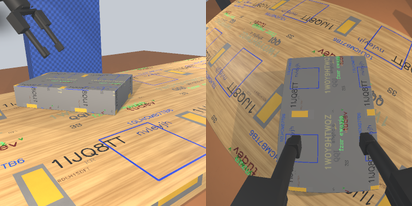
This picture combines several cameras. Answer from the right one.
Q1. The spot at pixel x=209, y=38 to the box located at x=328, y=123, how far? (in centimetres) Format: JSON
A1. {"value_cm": 59.6}

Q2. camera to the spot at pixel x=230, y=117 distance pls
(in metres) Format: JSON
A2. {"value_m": 0.297}

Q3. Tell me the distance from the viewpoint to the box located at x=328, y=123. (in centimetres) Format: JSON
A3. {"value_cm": 21.0}

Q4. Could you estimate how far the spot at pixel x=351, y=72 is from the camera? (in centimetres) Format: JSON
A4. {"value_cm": 23.7}

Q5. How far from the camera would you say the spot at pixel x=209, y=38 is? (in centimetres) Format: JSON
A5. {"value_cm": 45.3}

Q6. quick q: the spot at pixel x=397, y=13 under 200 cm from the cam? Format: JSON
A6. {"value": true}

